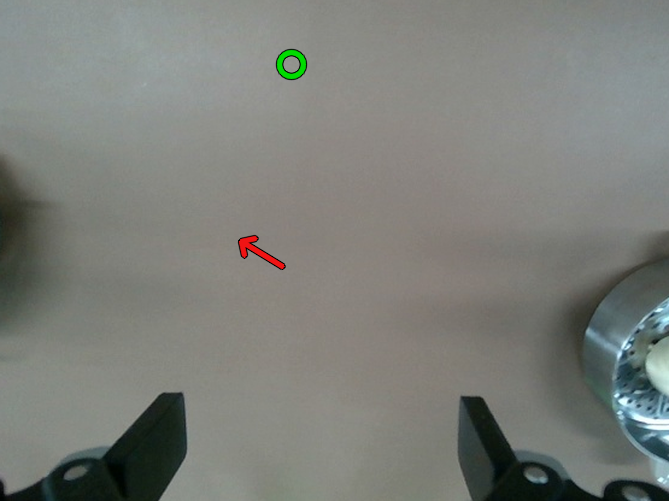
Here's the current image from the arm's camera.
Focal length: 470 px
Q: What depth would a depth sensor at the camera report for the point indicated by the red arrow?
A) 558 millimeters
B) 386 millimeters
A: A) 558 millimeters
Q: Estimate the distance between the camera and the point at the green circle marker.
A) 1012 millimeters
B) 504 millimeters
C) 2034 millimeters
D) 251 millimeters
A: B) 504 millimeters
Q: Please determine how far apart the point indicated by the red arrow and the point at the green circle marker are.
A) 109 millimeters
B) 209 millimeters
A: B) 209 millimeters
